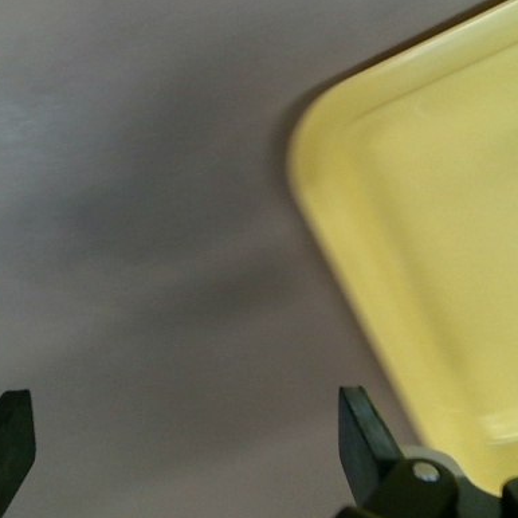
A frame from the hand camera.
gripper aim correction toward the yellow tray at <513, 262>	right 15.4 centimetres and up 2.3 centimetres
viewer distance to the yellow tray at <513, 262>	25.2 centimetres
